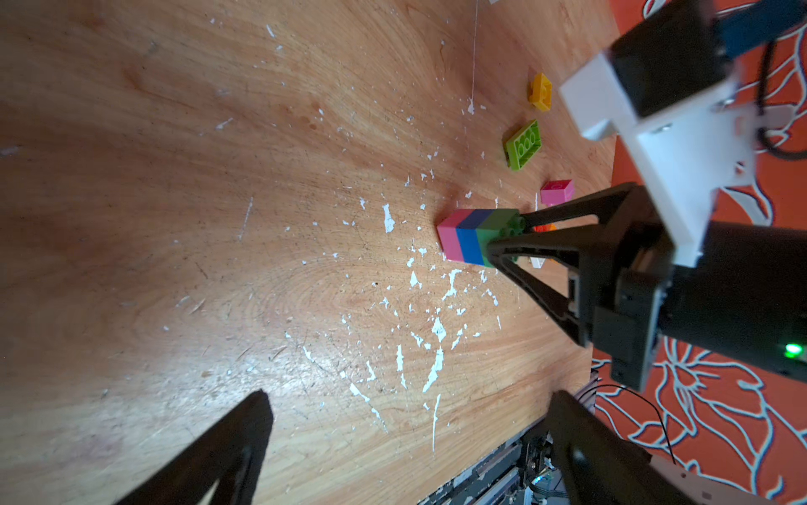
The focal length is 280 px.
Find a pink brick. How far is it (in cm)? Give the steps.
Position in the image: (447, 228)
Edge pixels: (447, 258), (457, 210)
Apparent size = sqrt((457 - 447)^2 + (258 - 210)^2) = 49 px
Real size: about 4.0 cm
Distance = focal length * real size / apparent size = 280 * 4.0 / 49 = 22.9 cm
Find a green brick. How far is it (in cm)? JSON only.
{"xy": [522, 146], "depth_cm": 31.6}
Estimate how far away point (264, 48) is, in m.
0.145
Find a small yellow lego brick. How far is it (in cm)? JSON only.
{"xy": [542, 86], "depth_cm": 34.0}
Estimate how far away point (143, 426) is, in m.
0.123
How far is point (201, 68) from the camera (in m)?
0.128
